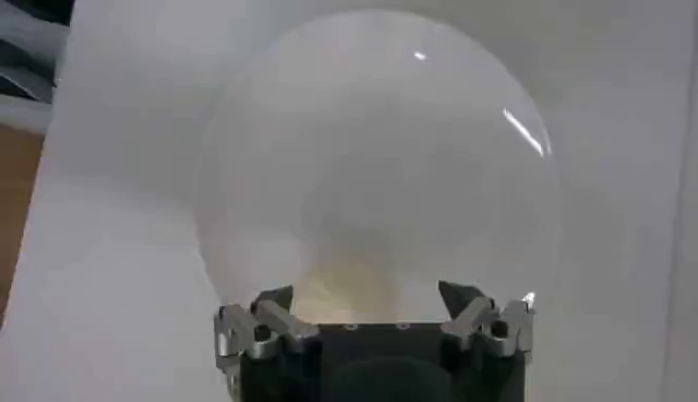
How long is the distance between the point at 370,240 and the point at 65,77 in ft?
0.914

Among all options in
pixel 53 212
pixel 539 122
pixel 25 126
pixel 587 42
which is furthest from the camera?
pixel 25 126

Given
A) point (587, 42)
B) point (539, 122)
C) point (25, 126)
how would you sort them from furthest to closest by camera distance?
point (25, 126), point (587, 42), point (539, 122)

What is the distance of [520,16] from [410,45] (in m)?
0.127

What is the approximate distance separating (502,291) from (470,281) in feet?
0.100

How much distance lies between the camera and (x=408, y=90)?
0.310 meters

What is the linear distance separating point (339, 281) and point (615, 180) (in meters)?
0.288

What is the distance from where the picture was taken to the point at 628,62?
14.01 inches

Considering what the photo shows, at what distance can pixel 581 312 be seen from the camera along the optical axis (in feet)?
1.081

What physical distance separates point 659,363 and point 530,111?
272 mm

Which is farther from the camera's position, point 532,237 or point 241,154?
point 532,237

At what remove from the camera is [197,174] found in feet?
0.904

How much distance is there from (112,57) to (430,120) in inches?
10.57

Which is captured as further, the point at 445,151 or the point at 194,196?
the point at 445,151

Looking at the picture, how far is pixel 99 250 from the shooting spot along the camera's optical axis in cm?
27.7

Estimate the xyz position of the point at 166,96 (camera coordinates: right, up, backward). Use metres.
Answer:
(-0.152, 0.090, -0.290)

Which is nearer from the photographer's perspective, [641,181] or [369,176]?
[369,176]

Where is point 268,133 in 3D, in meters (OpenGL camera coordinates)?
(-0.068, 0.059, -0.292)

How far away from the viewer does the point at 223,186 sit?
0.283 metres

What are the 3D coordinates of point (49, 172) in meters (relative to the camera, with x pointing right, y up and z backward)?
(-0.237, 0.027, -0.275)

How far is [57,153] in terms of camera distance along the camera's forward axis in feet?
0.907

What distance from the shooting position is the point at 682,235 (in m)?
0.353

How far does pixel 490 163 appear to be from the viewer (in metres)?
0.317
